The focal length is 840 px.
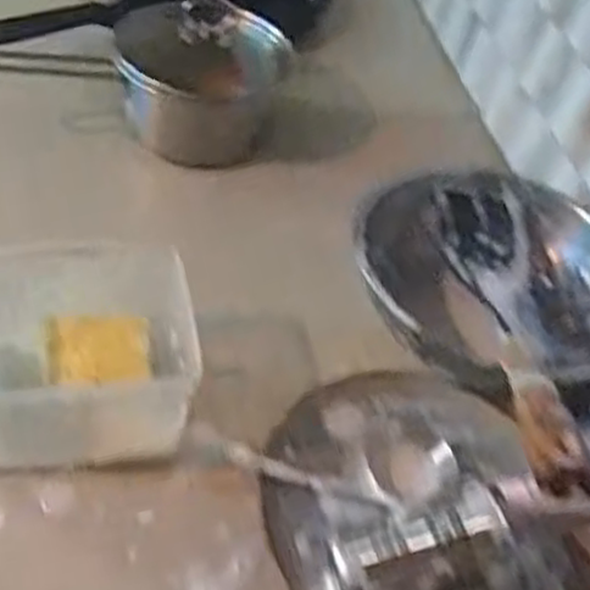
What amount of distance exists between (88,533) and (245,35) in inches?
18.38

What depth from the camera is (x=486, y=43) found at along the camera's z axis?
93.3 centimetres

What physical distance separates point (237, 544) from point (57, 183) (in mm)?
451

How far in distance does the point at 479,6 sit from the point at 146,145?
1.371 ft

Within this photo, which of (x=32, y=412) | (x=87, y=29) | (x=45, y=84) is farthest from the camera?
(x=87, y=29)

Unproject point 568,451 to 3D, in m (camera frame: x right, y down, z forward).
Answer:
(0.149, 0.085, 0.515)

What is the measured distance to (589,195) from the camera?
76.3cm

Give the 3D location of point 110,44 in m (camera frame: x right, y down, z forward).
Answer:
(-0.186, -0.254, 0.812)

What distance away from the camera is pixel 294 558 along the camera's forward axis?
561mm

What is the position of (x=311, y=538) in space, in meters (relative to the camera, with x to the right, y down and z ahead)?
(0.007, 0.153, 0.568)

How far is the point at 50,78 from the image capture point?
2.532 ft

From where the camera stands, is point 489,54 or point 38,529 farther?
point 489,54

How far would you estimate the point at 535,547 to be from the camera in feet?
1.956

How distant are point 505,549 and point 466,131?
1.851 ft

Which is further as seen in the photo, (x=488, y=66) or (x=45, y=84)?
(x=488, y=66)

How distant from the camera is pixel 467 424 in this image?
2.192ft

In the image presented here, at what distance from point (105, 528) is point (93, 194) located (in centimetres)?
40.0

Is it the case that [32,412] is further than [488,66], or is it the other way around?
[488,66]

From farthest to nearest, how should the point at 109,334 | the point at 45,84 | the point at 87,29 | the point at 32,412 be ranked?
the point at 87,29, the point at 45,84, the point at 109,334, the point at 32,412

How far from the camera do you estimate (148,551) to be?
21.84 inches

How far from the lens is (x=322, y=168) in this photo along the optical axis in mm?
849

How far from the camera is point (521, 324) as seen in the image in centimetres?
72.2

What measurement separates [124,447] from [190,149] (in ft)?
1.119
